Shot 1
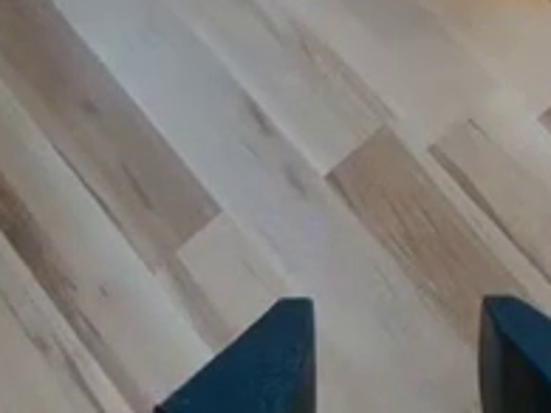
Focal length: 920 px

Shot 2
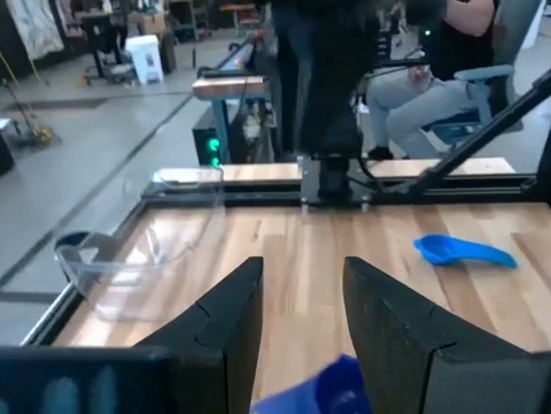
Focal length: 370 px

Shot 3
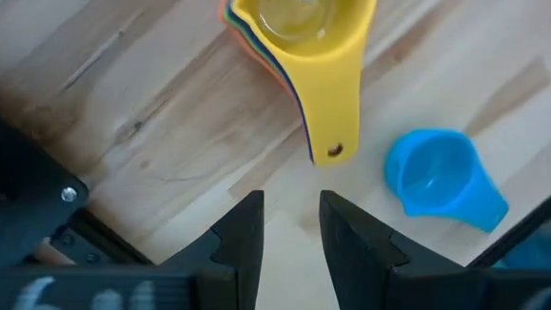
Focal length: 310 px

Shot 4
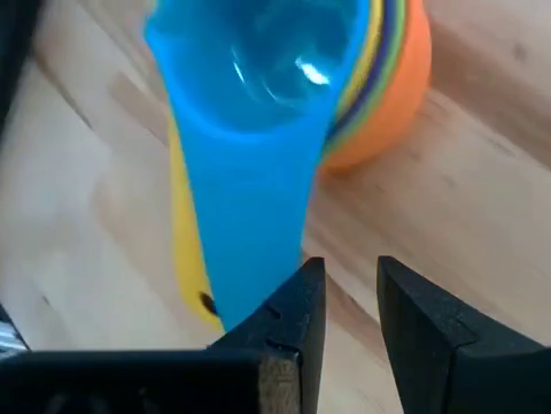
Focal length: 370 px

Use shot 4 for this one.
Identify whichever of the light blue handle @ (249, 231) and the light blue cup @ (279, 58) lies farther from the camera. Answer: The light blue cup.
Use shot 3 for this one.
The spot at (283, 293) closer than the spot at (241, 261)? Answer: No.
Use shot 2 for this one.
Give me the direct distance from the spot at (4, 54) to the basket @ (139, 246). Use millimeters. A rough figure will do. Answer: Approximately 4919 mm.
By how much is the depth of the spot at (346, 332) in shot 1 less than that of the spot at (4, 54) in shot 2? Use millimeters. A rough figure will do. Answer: 3794 mm.
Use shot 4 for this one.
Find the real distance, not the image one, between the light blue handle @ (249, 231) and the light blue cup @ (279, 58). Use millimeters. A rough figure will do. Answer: Approximately 67 mm.
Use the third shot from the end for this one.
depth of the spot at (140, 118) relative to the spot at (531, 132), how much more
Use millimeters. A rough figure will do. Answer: Approximately 1284 mm.
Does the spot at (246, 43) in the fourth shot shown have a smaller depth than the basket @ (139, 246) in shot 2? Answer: Yes.
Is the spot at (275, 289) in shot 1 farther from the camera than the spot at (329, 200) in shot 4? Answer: Yes.
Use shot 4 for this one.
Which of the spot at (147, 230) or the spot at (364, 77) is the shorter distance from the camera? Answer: The spot at (364, 77).
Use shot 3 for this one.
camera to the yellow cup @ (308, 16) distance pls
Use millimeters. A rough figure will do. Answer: Approximately 176 mm.
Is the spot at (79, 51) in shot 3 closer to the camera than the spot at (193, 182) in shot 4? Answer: No.
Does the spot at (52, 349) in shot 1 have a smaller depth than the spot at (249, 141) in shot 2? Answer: Yes.
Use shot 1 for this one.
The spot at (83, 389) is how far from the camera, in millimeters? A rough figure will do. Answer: Approximately 419 mm.
